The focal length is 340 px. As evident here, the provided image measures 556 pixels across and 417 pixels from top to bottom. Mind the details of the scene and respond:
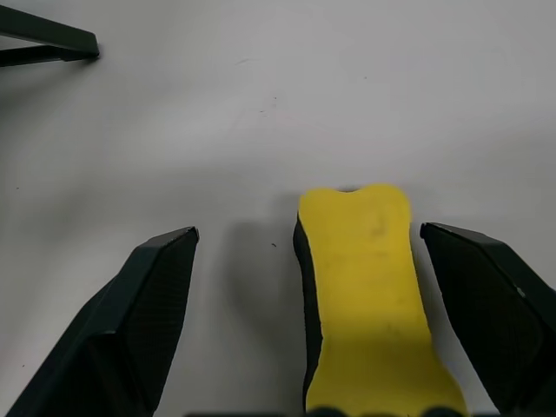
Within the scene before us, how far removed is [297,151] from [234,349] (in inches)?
2.84

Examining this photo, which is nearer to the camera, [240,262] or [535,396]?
[535,396]

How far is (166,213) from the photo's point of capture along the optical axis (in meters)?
0.123

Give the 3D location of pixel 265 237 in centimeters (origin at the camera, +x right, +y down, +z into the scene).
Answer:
(-0.3, 1.0, 11.7)

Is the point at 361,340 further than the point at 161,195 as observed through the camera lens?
No

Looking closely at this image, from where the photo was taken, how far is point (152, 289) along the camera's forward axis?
2.72 inches

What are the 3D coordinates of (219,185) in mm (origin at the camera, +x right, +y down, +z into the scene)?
(-20, -8, 126)

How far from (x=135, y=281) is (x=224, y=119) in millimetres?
88

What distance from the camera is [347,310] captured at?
0.282 feet

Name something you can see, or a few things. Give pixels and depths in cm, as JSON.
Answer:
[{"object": "yellow eraser", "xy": [369, 287], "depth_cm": 8.9}]

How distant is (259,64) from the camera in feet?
0.481

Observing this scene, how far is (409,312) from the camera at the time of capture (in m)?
0.086

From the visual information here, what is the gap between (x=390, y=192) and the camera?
10.2 centimetres

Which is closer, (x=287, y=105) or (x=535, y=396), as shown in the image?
(x=535, y=396)

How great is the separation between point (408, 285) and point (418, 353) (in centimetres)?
1.7

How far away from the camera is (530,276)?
6.6cm

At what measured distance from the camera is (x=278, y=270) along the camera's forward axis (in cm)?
11.2

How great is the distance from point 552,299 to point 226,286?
83mm
